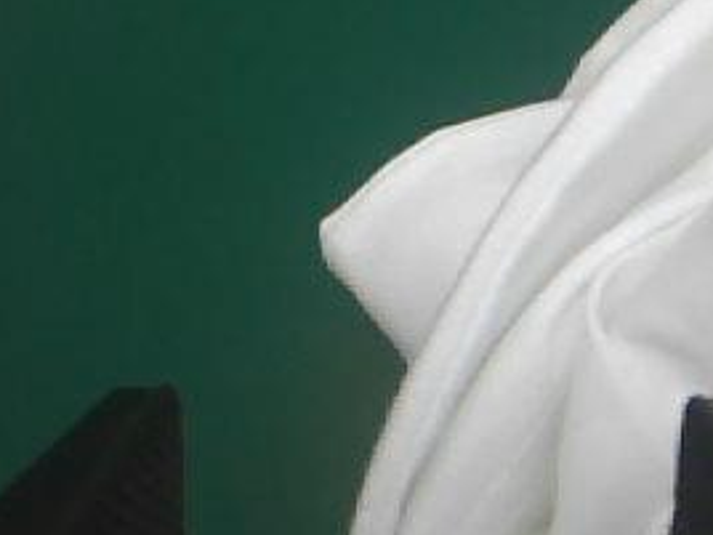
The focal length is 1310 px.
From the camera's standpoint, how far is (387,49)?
0.293 metres

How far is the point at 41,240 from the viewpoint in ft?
1.119

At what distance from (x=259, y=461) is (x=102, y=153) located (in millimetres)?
98

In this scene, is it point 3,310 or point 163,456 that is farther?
point 3,310

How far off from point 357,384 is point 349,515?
1.02 inches

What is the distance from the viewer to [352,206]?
241 millimetres

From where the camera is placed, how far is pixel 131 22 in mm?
344

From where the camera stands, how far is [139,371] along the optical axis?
311 mm

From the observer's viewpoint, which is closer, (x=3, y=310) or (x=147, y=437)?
(x=147, y=437)

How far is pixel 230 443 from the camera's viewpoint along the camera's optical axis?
0.952 ft

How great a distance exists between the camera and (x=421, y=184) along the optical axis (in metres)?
0.235

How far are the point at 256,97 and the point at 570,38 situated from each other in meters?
0.082

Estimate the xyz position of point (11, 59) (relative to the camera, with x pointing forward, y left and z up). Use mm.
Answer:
(368, 96, 58)

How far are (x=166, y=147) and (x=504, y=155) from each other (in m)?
0.119

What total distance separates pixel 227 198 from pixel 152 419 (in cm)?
19.9

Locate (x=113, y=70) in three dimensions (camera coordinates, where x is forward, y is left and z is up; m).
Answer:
(0.343, 0.064, 0.052)

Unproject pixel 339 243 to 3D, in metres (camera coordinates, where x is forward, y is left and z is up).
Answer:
(0.241, 0.003, 0.004)

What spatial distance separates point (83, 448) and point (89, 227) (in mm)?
231

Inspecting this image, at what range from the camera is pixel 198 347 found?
0.302 metres

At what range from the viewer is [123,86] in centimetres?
33.9
